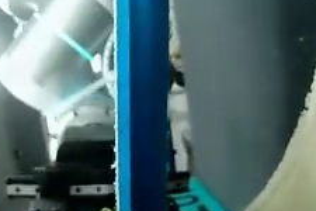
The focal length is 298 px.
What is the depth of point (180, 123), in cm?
135.4
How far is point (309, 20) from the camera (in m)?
0.19
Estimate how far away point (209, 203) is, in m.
0.51
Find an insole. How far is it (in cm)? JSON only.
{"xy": [138, 79], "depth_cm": 6.8}
